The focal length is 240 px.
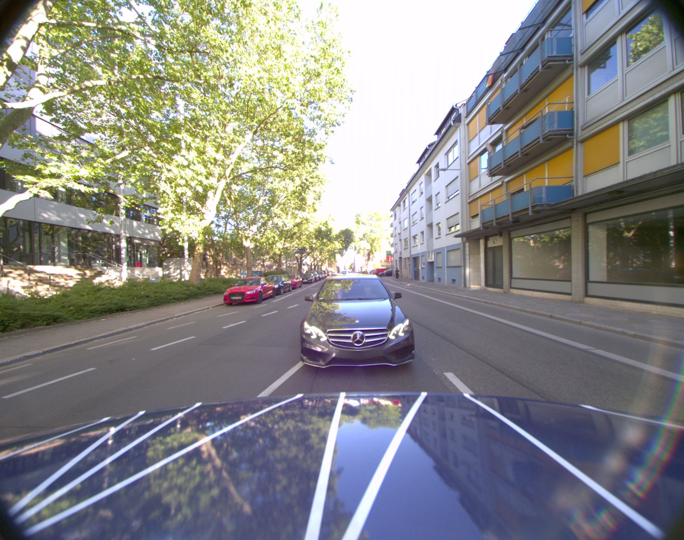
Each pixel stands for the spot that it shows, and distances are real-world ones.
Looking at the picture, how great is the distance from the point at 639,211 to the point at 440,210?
15281 millimetres

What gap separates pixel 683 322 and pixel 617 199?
11.8 ft

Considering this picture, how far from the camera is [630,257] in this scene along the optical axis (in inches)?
500

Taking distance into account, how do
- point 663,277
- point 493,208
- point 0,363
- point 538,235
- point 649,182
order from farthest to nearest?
point 663,277 > point 493,208 > point 538,235 > point 649,182 > point 0,363

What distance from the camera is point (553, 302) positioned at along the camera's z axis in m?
10.0

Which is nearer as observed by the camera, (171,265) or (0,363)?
(0,363)

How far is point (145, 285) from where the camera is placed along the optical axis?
1198 centimetres

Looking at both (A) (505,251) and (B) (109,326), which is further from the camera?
(A) (505,251)

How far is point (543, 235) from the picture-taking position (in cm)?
1063

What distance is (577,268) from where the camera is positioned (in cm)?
903

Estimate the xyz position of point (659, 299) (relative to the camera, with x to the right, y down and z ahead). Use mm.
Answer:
(8942, 753, 6798)

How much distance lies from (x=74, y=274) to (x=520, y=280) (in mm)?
25602

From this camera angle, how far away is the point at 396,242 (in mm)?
41995

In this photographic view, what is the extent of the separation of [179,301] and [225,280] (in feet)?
22.5

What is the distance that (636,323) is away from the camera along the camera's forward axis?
6.47 meters

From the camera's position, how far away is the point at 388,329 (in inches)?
142

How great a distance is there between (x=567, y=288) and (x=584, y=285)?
0.75m

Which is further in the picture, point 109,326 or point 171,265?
point 171,265

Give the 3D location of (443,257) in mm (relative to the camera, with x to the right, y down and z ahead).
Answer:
(9009, -1364, 21601)

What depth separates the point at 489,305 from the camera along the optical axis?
422 inches

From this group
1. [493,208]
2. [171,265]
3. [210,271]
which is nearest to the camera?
[493,208]

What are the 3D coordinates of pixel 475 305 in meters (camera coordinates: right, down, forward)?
(5.99, 1.50, 10.92)

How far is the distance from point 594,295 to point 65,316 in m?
17.9
